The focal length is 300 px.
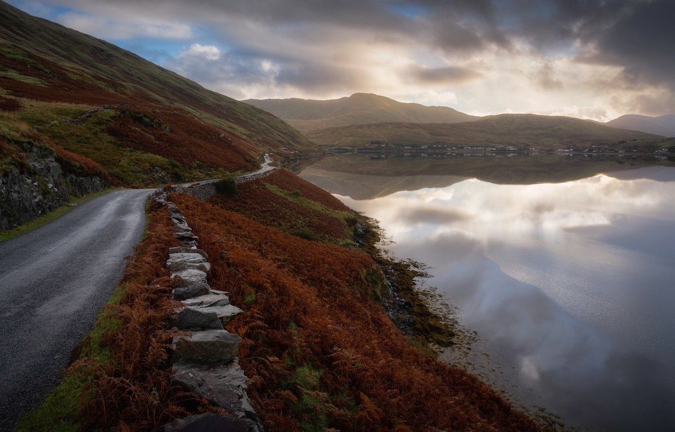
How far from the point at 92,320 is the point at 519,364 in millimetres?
20352

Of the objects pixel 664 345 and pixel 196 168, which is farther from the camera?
pixel 196 168

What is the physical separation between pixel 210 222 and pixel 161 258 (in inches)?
346

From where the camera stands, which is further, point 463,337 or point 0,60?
point 0,60

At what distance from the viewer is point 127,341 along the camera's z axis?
581 cm

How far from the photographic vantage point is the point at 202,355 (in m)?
5.75

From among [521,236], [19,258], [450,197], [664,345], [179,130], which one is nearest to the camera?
[19,258]

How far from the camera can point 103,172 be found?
2766cm

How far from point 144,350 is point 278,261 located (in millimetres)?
12346

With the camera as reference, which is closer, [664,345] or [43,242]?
[43,242]

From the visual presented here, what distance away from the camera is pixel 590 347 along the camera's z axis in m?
18.5

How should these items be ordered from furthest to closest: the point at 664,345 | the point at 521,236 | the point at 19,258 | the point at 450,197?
the point at 450,197
the point at 521,236
the point at 664,345
the point at 19,258

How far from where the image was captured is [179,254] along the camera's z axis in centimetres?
1037

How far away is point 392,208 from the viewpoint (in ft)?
182

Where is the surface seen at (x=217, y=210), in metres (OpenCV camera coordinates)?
(-8.76, -0.37, 22.06)

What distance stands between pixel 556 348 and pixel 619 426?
5200 mm

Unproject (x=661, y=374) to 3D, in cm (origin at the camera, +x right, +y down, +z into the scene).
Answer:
(1743, 853, 1625)

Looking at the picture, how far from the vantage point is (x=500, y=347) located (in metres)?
19.0

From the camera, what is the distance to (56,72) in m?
63.8

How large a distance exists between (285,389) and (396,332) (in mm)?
12444

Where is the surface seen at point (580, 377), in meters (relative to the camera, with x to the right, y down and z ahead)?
(13.24, 8.82, 16.45)

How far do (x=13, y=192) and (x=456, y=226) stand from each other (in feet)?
143

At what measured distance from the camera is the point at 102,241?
511 inches
